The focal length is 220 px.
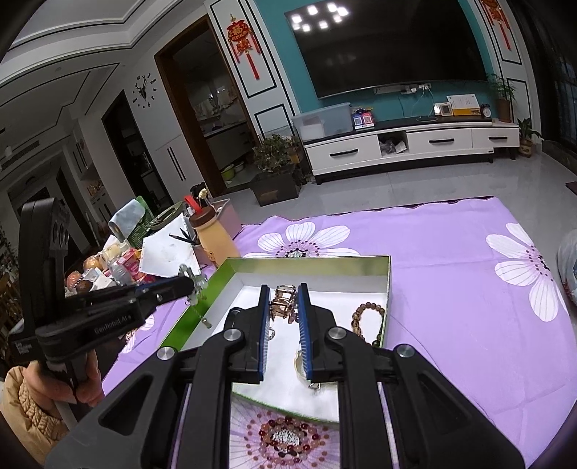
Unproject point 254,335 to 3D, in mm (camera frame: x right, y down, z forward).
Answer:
(-13, 39, 80)

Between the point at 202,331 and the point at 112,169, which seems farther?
the point at 112,169

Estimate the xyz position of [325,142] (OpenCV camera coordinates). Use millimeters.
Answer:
(295, -731, 1665)

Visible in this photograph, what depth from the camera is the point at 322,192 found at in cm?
177.6

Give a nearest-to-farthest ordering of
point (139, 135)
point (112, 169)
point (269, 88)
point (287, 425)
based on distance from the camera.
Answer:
1. point (287, 425)
2. point (269, 88)
3. point (139, 135)
4. point (112, 169)

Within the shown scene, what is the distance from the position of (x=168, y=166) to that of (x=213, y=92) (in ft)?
6.312

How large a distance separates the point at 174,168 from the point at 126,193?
52.11 inches

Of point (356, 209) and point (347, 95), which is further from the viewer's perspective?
point (347, 95)

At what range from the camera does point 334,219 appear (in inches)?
20.46

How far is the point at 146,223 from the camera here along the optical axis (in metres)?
0.643

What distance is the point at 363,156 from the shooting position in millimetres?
1642

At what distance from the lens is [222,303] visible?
1.212ft

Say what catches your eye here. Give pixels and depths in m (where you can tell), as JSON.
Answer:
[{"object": "bead bracelet", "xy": [368, 321]}, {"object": "box", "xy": [318, 263], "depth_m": 0.312}, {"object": "rose-gold link bracelet", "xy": [285, 301]}, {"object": "chain", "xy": [196, 289]}]

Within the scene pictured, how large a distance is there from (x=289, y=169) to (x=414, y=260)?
1602mm

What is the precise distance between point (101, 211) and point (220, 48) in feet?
11.508

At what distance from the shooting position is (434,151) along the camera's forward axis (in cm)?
141.1

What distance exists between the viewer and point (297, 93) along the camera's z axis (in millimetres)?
1748

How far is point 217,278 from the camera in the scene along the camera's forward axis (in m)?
0.365
